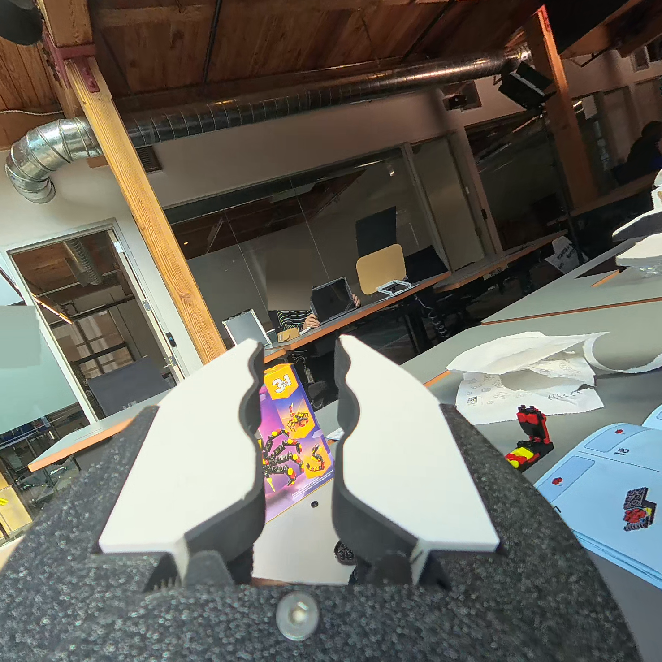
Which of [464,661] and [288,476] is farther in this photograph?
[288,476]

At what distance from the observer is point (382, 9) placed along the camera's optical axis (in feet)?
13.908

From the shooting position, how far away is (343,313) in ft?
7.961

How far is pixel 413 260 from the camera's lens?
382.5 centimetres

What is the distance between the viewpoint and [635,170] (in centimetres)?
502.6

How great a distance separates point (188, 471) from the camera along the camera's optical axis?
70 millimetres

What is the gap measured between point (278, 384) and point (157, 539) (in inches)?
12.83

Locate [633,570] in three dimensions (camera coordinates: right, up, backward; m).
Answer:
(0.157, -0.126, -0.190)

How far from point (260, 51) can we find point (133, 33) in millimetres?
1342

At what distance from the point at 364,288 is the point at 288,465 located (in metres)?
2.031

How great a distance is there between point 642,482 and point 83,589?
0.291m

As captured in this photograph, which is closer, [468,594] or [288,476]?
[468,594]

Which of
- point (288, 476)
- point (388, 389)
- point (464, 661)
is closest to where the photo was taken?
point (464, 661)

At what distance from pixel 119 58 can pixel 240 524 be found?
171.41 inches

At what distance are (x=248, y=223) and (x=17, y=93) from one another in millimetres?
2200

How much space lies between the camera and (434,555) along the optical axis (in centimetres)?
5.9

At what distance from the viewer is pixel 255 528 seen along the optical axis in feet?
0.228

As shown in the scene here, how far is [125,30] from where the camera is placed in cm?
302.6

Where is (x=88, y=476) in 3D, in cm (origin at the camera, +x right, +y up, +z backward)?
(-4.9, -3.0, -6.7)

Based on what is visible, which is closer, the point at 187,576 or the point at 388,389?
the point at 187,576

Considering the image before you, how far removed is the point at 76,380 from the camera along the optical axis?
3.178 meters

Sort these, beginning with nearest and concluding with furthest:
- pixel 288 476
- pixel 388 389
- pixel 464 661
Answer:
pixel 464 661
pixel 388 389
pixel 288 476

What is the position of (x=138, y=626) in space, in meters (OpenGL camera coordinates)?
(-0.026, -0.039, -0.042)
